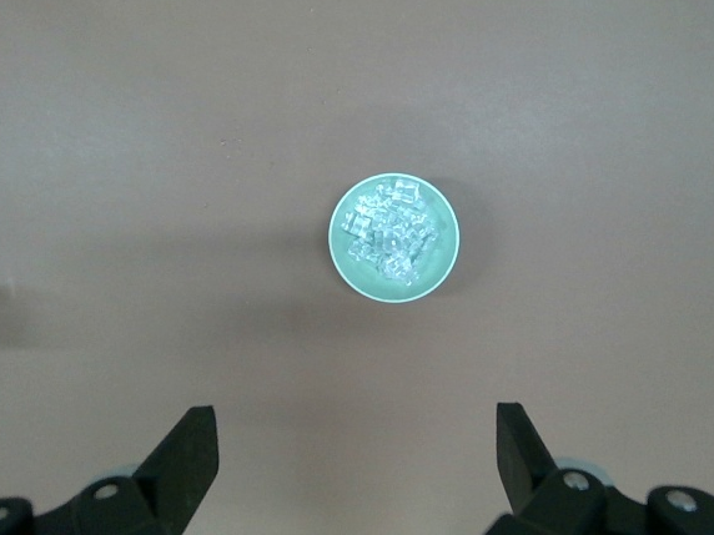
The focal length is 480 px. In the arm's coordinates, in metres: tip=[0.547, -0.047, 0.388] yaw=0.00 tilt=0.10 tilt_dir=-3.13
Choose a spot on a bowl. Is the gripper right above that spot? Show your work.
Bowl: at (443, 263)
Going straight down, the gripper lands at: (409, 253)
Offset right in the picture ≈ 0.036 m
Offset up in the picture ≈ -0.009 m
Picture right, in the arm's axes = (cos(yaw), sin(yaw)) = (cos(0.00), sin(0.00)) = (1.000, 0.000)
Picture up, in the arm's axes = (-sin(yaw), cos(yaw)) = (0.000, 1.000)
Move = offset right × picture right + offset up × picture up = 0.036 × (1.000, 0.000) + (-0.009) × (0.000, 1.000) = (0.036, -0.009) m
Goal = tip + move = (0.547, -0.047) + (0.036, -0.009) = (0.583, -0.056) m
Length of the move = √(0.036² + (-0.009)²) = 0.037 m
Lined up (within 0.02 m)? 0.037 ≥ 0.02, so no
